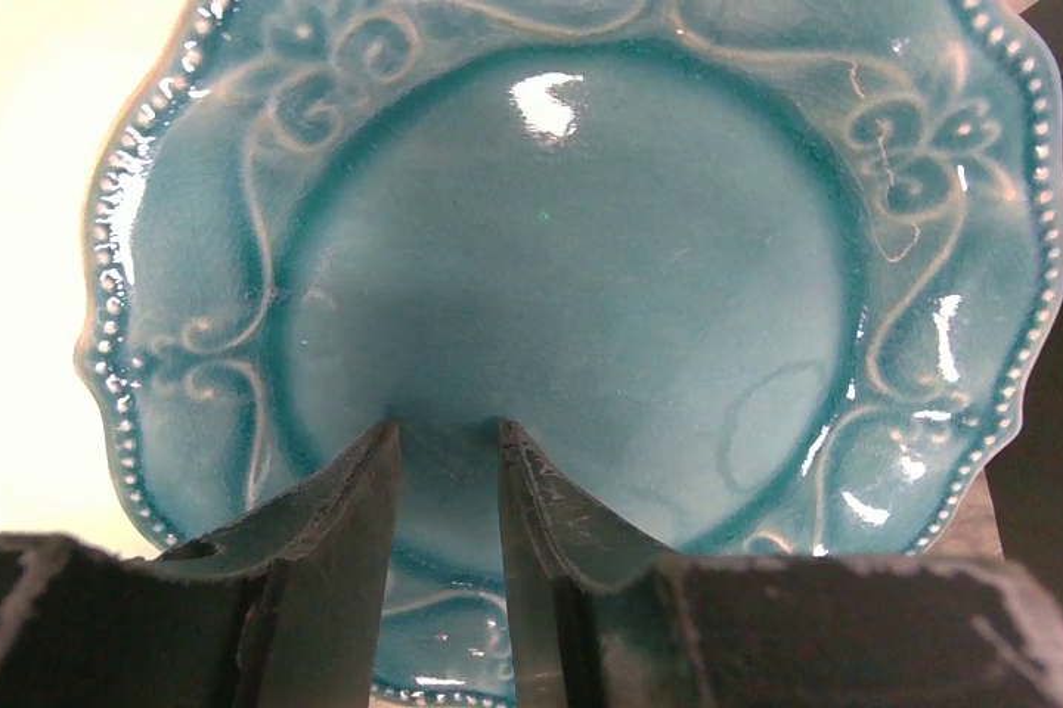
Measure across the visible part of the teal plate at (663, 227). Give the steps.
Physical size ≈ 20.2 cm
Opposite edges: (80, 352), (1037, 352)
Apparent size = 1037 - 80 = 957 px
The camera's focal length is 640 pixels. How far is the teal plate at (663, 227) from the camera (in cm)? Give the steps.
Depth = focal length * physical size / apparent size = 640 * 20.2 / 957 = 13.5 cm
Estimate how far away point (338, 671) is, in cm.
8.3
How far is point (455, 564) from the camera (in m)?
0.162
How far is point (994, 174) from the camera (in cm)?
12.8
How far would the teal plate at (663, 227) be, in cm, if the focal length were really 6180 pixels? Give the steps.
Depth = focal length * physical size / apparent size = 6180 * 20.2 / 957 = 130.4 cm
